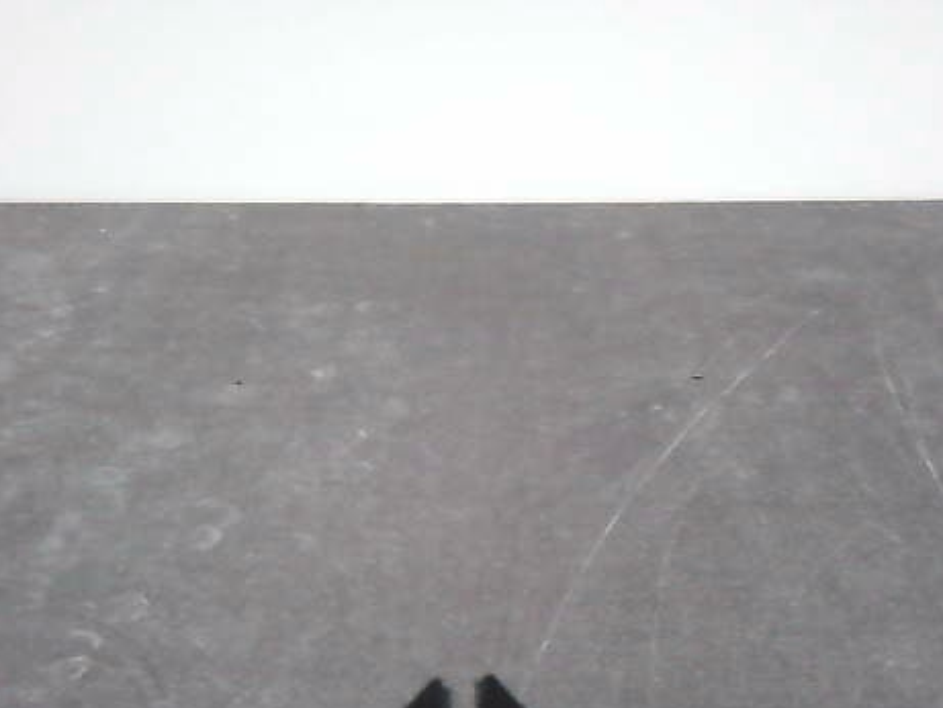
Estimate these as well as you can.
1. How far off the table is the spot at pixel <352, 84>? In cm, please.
about 8.2 centimeters
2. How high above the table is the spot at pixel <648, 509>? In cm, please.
about 0.0 centimeters
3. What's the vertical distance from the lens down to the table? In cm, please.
about 20.9 centimeters
